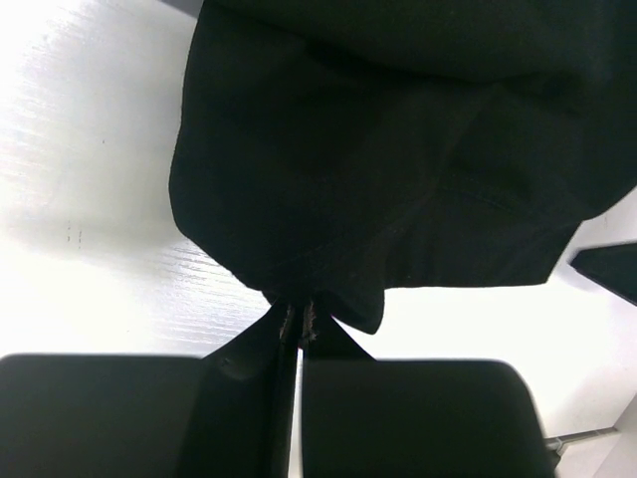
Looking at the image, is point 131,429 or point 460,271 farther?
point 460,271

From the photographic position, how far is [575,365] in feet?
1.346

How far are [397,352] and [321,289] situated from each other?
129 mm

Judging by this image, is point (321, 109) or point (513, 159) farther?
point (513, 159)

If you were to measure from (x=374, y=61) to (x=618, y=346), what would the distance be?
1.561 ft

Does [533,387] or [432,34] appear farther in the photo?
[533,387]

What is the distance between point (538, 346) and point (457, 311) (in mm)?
140

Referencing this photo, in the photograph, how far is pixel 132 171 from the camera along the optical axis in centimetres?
13.8

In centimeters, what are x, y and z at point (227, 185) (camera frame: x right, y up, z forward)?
(-3.4, 2.1, 14.4)

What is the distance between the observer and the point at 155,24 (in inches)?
4.88

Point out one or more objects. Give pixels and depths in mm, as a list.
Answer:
- clothing [398, 149]: 170 mm
- table [80, 149]: 128 mm

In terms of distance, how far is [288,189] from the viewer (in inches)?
5.86

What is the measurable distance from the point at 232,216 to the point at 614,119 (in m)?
0.238

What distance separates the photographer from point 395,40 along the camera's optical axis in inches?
5.92

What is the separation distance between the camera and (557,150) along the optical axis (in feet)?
0.748

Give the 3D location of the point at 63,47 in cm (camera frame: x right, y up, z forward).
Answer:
(-7.6, 5.8, 11.6)

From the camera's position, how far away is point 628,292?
233 millimetres

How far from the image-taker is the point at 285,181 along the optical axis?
0.488ft
